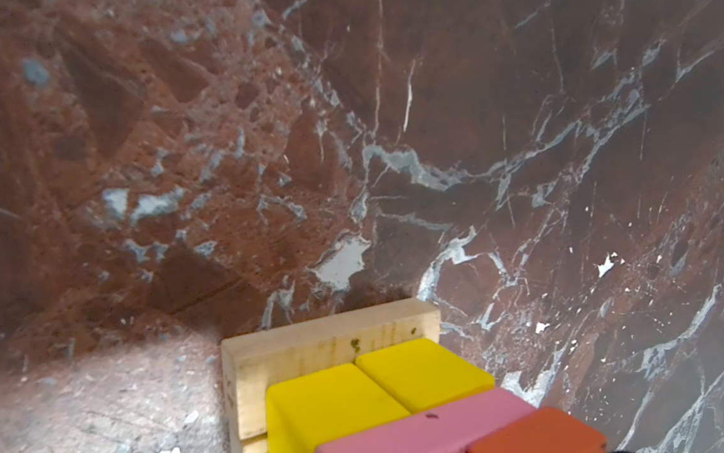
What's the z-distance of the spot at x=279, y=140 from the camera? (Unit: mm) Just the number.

124

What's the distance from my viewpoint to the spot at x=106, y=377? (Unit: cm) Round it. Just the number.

10

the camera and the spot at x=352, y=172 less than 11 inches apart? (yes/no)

yes

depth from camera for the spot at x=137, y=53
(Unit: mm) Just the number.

100

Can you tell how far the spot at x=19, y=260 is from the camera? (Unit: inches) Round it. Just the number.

4

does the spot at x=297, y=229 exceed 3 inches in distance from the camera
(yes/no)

yes

